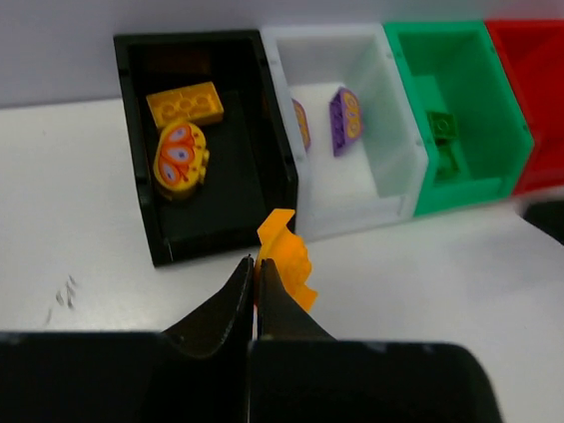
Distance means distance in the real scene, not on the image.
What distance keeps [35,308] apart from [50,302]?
0.038 ft

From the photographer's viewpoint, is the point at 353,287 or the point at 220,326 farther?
the point at 353,287

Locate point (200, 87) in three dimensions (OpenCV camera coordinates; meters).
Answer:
(-0.077, -0.117, 0.369)

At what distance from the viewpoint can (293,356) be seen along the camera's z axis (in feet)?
0.106

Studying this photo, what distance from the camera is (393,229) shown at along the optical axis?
0.403 m

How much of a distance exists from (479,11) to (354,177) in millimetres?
205

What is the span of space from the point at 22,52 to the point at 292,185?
23.2 cm

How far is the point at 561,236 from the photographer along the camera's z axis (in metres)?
0.252

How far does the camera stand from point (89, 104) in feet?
1.194

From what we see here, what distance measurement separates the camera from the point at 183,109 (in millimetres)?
359

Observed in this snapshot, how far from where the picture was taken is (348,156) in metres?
0.412

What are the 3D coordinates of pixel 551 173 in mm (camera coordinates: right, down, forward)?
(289, -41, 421)

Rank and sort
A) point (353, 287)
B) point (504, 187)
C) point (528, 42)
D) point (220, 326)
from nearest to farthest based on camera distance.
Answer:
point (220, 326) < point (353, 287) < point (504, 187) < point (528, 42)

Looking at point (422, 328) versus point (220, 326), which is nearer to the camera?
point (220, 326)

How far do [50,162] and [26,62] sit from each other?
0.082 metres

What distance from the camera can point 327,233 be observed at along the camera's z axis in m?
0.353

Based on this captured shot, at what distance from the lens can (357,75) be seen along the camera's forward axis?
1.332 feet
